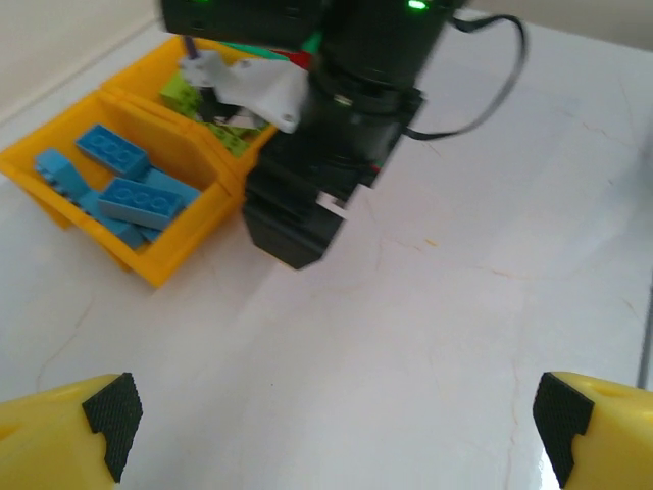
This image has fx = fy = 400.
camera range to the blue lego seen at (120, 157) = 38.1 centimeters
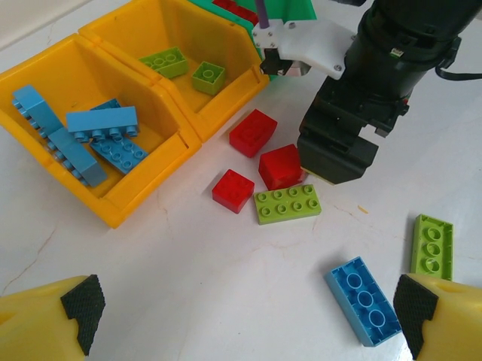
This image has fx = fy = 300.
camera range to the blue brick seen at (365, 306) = 24.1 centimeters
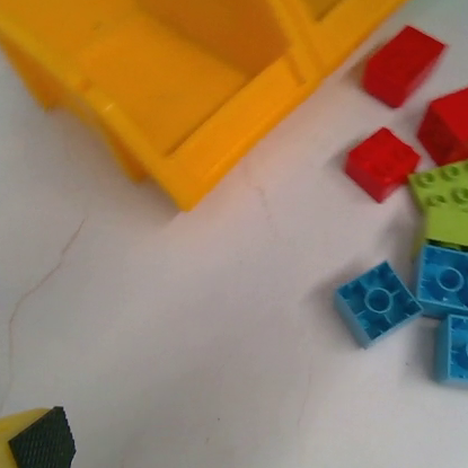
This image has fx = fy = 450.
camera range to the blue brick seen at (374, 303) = 22.9 centimeters
